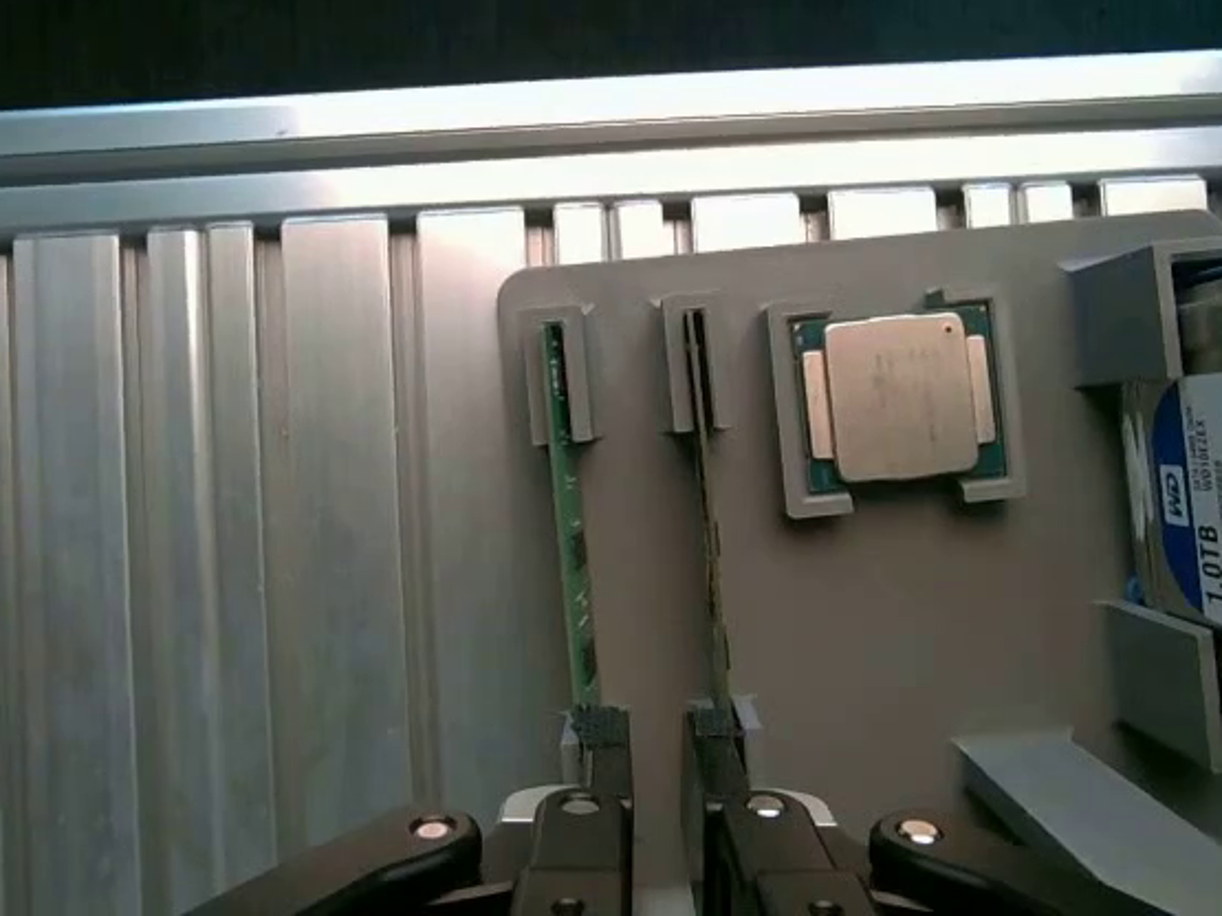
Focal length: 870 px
**teleop here, will the square silver processor chip fit between the pads at 0.8 inches open? Answer yes or no.**
no

